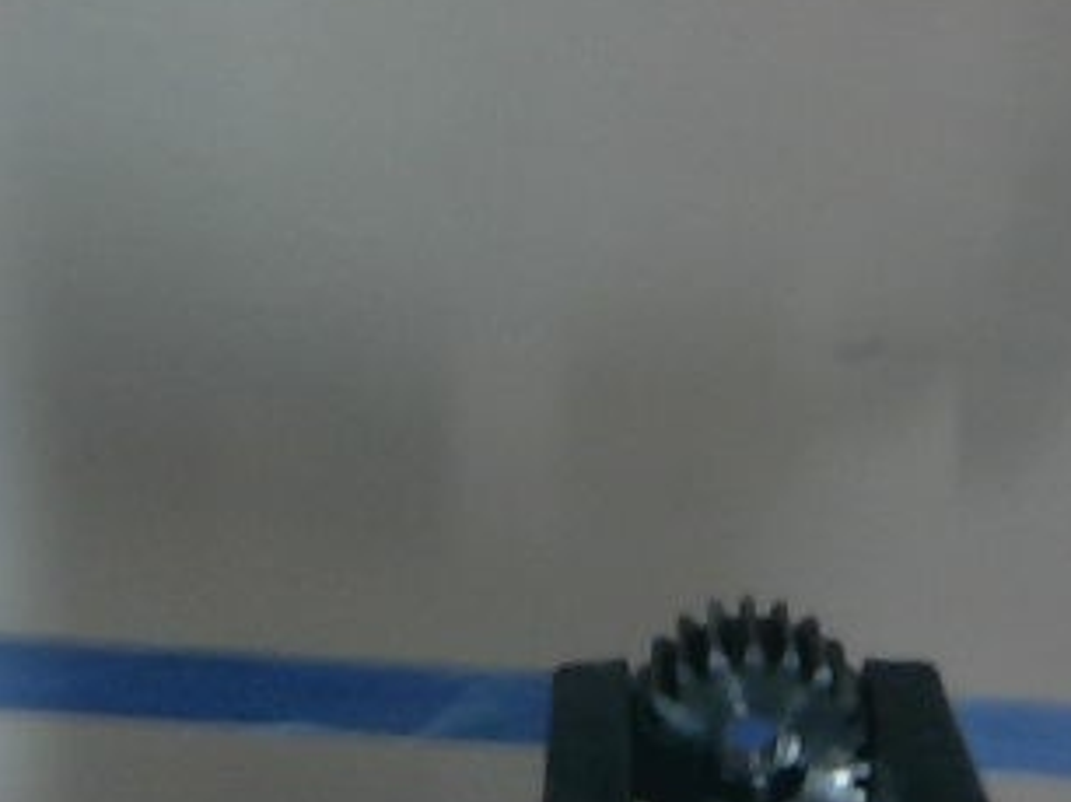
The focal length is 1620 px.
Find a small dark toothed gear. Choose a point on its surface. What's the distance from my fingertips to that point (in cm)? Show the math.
Where the fingertips would meet: at (744, 764), depth ≈ 16.0 cm
Small dark toothed gear: at (754, 719), depth ≈ 14.2 cm
Ahead = object depth - fingertip depth = 14.2 - 16.0 = -1.8 cm
Right of the fingertips ≈ -0.1 cm
Down from the fingertips ≈ -1.0 cm
Straight-line distance = √(ahead² + right² + down²) = √((-1.8)² + (-0.1)² + (-1.0)²) = 2.1 cm
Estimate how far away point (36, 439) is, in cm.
19.9
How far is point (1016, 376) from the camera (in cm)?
19.7
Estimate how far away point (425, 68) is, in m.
0.191
